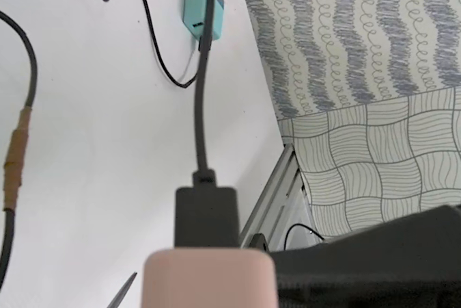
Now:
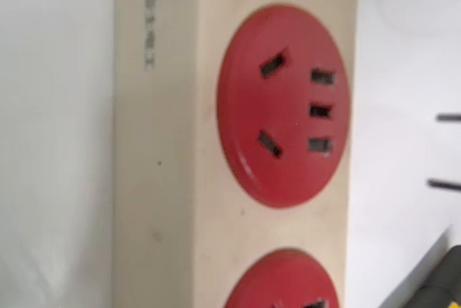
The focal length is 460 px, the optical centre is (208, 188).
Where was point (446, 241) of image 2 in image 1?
out of view
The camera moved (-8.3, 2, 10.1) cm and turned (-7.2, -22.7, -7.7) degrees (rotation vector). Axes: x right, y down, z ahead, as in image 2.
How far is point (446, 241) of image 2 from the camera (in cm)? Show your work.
In image 1: out of view, so can't triangulate
Estimated depth ≈ 19.5 cm
